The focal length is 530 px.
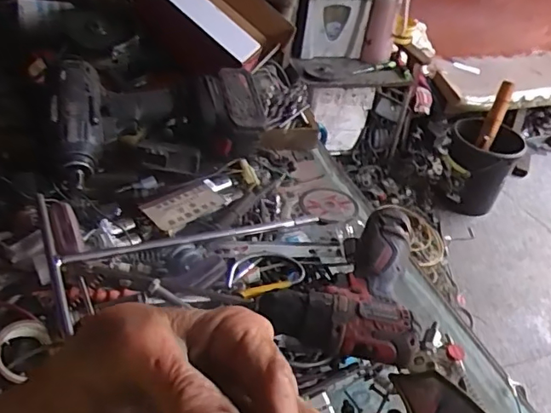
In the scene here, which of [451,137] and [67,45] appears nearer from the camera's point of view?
[67,45]

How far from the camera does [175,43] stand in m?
0.86

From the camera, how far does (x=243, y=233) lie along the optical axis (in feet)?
1.95

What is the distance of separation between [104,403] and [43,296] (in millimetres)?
326

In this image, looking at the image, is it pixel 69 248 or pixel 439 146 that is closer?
pixel 69 248

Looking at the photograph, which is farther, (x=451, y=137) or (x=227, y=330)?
(x=451, y=137)

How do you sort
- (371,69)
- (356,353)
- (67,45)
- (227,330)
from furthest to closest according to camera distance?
(371,69), (67,45), (356,353), (227,330)

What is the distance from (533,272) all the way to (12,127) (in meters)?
2.17

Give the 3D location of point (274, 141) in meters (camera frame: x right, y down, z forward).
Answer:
(-0.001, -0.098, 0.795)

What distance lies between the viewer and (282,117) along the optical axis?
81.0cm

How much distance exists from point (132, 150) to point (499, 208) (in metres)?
2.27

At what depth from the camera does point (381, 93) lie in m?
2.35

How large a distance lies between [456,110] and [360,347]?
2.32m

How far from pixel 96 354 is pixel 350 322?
281 mm

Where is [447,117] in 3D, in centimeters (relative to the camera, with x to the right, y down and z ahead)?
(85.2, -44.3, 262.3)

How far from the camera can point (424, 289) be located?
1.994 ft

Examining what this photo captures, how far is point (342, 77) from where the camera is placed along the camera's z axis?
215.4 cm

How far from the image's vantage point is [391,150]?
2.38 meters

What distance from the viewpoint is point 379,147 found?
7.901 feet

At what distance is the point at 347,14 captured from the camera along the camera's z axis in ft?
7.26

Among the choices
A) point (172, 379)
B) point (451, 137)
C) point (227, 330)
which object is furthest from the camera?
point (451, 137)

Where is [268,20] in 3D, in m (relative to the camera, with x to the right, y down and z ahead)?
(-0.012, -0.313, 0.888)

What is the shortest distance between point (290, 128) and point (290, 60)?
4.881 feet
